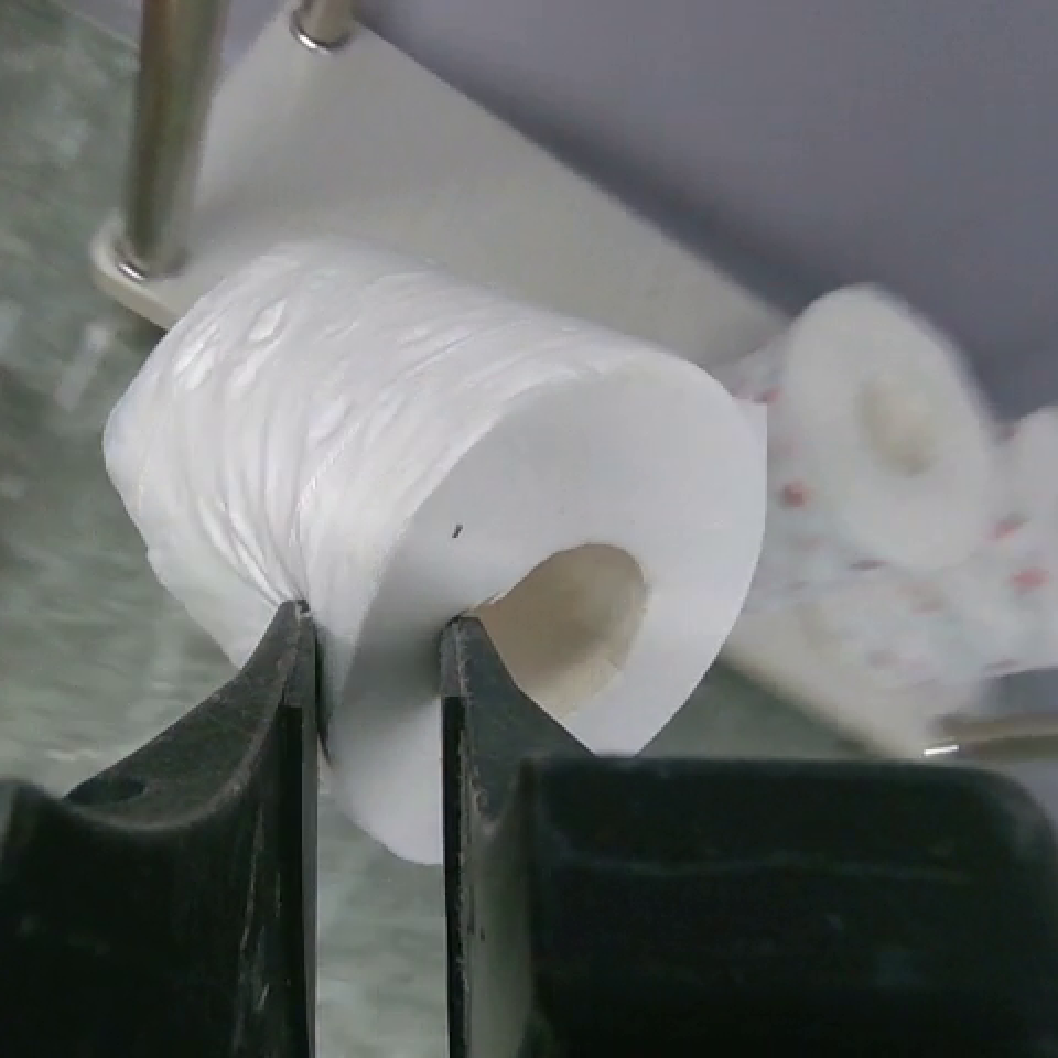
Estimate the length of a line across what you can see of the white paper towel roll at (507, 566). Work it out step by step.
Actual size ≈ 13.0 cm
Edges: (260, 260), (647, 738)
Size in the image = √((647 − 260)² + (738 − 260)²) = 615 px
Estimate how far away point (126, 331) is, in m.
0.411
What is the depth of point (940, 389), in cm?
34.7
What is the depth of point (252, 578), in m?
0.156
